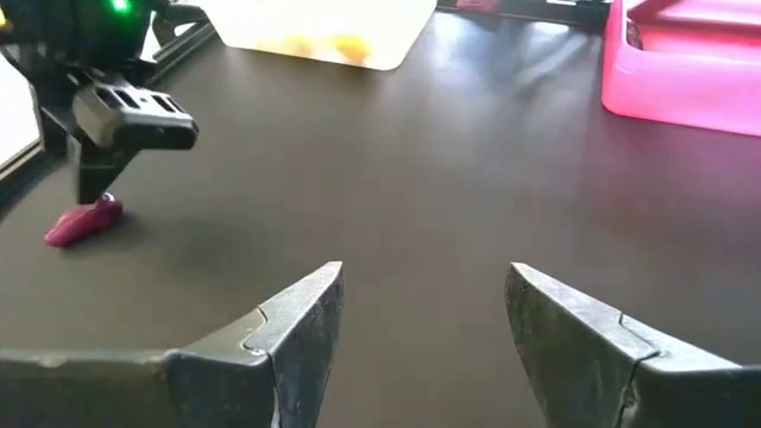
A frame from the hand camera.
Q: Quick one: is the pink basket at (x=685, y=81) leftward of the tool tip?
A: no
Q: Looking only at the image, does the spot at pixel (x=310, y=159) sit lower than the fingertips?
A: no
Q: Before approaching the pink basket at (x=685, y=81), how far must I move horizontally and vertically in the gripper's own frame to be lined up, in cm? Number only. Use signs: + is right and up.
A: (23.6, 5.4)
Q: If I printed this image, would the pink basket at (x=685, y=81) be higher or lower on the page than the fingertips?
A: higher
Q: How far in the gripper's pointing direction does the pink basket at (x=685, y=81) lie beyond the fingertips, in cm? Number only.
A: 23.6
